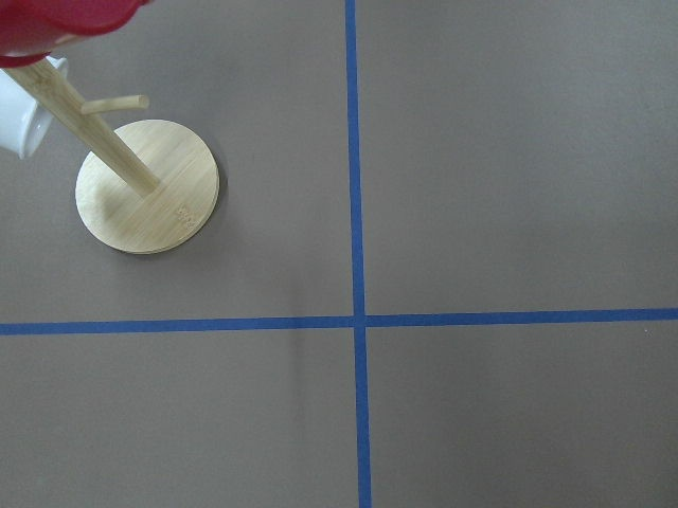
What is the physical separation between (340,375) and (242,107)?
0.264 m

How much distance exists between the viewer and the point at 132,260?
0.435 meters

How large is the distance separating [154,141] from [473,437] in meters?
0.377

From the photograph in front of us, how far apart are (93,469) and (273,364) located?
0.544 ft

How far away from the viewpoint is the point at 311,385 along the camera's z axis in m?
0.409

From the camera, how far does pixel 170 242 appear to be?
0.427m

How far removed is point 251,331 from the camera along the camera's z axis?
0.420 meters

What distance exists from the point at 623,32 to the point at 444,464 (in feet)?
1.449

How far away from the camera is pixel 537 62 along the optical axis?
18.66 inches

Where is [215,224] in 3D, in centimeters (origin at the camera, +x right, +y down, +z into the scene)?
(-11.1, -2.9, 44.2)

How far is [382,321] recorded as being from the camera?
421 mm

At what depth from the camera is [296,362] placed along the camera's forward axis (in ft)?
1.357

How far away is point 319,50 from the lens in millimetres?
480

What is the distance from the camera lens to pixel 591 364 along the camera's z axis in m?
0.411

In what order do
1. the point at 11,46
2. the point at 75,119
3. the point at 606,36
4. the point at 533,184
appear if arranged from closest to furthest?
the point at 11,46, the point at 75,119, the point at 533,184, the point at 606,36

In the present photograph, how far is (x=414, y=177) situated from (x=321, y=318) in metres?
0.153

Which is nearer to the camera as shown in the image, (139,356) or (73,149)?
(139,356)

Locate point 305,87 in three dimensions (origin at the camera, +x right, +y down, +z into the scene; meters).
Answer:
(-0.032, -0.162, 0.471)

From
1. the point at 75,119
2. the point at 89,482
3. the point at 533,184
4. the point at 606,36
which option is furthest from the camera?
the point at 606,36

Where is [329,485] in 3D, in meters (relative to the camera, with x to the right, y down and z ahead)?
(-0.008, 0.182, 0.392)

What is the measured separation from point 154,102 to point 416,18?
26.9 cm

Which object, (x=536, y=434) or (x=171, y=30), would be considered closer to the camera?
(x=536, y=434)

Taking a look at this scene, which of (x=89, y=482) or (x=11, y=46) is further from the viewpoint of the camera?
(x=89, y=482)
